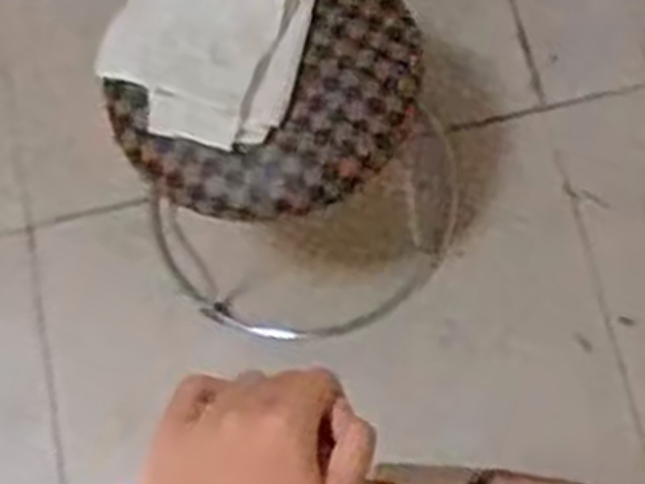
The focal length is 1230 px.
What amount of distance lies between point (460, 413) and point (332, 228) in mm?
255

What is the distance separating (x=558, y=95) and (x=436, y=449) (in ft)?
1.385

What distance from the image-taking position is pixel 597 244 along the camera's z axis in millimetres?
1324

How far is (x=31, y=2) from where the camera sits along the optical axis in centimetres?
155.5

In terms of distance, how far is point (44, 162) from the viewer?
144.4 centimetres

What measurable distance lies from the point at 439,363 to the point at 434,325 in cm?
4.4

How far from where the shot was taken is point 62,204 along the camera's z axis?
1435 millimetres

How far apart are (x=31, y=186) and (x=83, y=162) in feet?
0.210

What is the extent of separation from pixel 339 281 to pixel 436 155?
179 millimetres

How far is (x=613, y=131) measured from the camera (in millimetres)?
1334

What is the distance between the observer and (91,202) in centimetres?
142.8

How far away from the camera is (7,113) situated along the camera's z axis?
1489 mm

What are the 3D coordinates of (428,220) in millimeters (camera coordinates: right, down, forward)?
(121, -25, 1381)

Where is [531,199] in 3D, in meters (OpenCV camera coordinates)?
(0.233, -0.048, 1.345)

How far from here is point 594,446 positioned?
50.87 inches

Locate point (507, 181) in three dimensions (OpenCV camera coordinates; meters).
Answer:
(0.208, -0.068, 1.359)

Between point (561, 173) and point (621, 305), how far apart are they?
0.161 metres

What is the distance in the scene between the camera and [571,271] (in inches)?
52.20
